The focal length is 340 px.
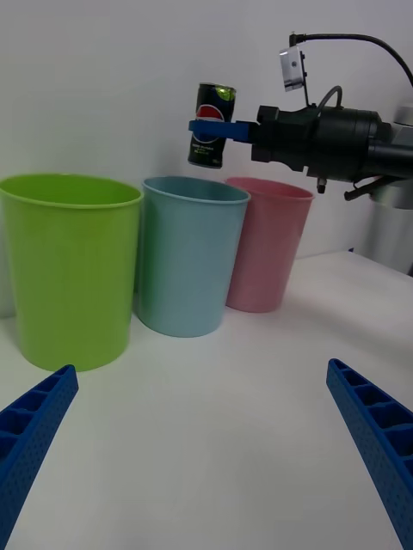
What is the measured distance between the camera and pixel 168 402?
0.39 meters

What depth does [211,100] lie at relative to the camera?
430 millimetres

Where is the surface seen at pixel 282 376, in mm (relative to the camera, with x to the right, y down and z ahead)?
(103, 133, 449)

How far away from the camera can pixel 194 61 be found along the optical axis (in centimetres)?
53.3

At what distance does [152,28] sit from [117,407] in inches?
20.18

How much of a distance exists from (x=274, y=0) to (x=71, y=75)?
0.38m

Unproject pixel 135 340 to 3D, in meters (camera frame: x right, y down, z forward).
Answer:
(-0.100, 0.092, 0.483)

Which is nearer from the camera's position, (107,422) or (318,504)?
(318,504)

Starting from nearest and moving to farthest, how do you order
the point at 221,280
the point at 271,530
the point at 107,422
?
the point at 271,530 → the point at 107,422 → the point at 221,280

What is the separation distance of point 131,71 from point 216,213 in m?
0.26

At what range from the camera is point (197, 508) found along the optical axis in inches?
11.02

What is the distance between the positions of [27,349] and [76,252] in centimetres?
15.3

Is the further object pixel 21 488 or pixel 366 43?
pixel 366 43

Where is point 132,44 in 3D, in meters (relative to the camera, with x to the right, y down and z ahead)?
(-0.103, -0.329, 0.473)

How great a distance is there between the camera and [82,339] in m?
0.40

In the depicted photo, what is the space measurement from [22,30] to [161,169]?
249mm

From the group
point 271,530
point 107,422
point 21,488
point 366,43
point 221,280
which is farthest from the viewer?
point 366,43

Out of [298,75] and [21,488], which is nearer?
[21,488]

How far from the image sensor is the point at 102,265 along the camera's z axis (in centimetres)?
37.1

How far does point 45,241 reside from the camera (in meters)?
0.34

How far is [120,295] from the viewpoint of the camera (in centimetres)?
40.9

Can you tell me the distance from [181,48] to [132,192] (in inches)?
10.20

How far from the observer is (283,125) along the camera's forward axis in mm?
368
